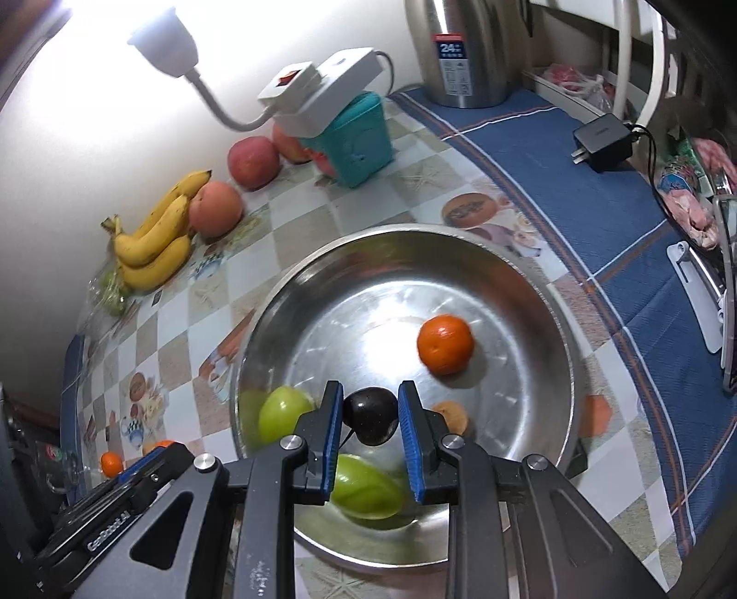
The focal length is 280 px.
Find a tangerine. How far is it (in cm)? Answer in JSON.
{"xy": [443, 340], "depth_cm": 15.8}
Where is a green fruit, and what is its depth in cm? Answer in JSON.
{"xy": [364, 491], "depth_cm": 13.8}
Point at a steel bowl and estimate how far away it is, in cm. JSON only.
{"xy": [346, 314], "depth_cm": 21.9}
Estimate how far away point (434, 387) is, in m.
0.180
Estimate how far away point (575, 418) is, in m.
0.116
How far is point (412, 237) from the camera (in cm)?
19.5
